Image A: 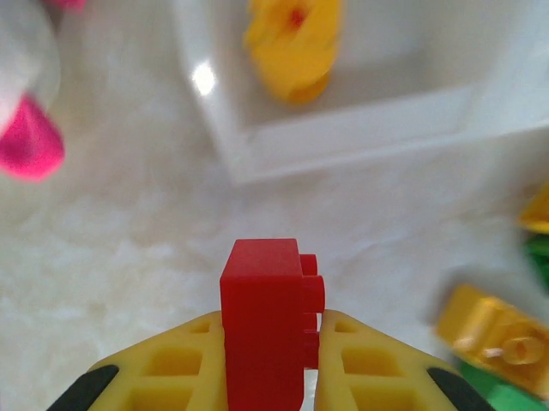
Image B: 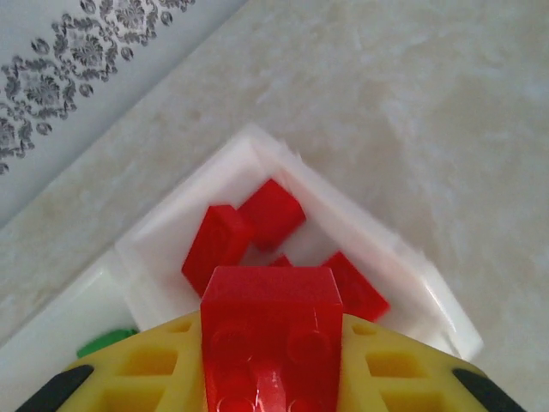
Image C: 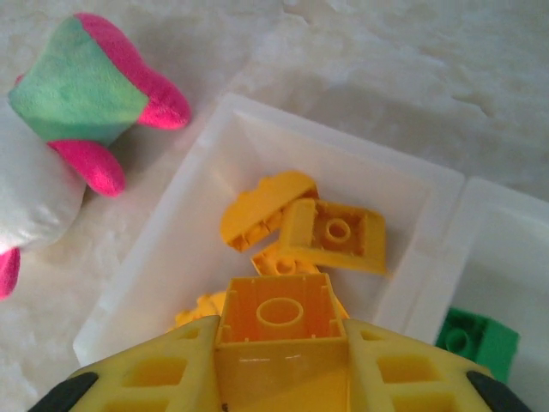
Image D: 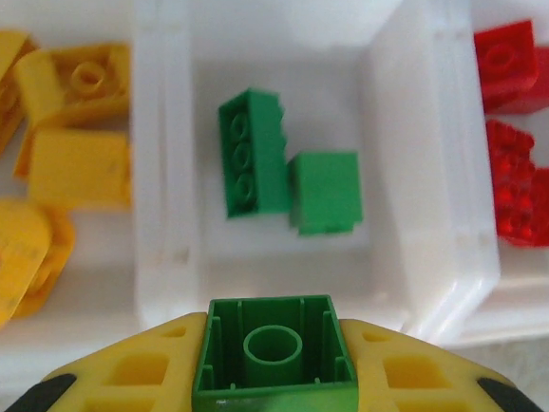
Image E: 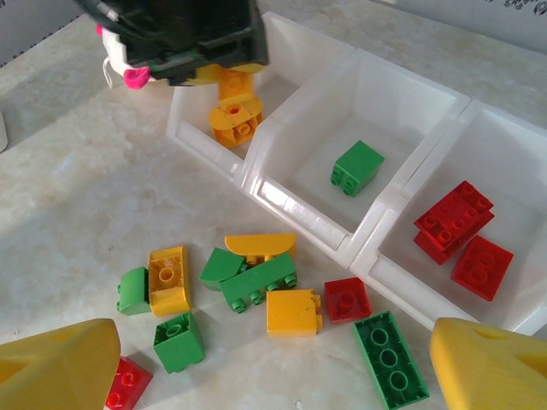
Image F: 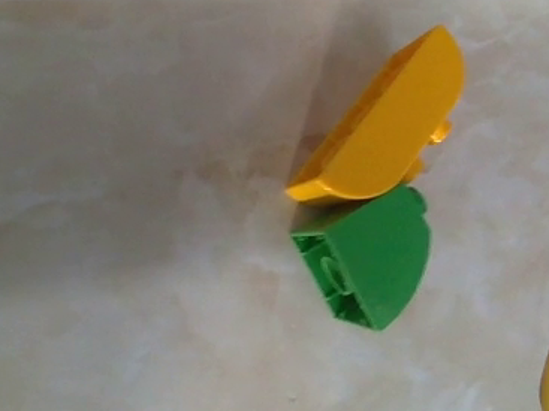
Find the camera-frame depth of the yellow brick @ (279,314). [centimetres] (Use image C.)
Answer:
Somewhere near 10.0 cm.
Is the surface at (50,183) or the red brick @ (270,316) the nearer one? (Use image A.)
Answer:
Should be the red brick @ (270,316).
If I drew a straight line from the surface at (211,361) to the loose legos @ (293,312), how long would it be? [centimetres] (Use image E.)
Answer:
Straight line: 8.4 cm.
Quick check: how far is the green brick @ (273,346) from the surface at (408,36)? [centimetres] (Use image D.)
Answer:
Roughly 15.2 cm in a straight line.
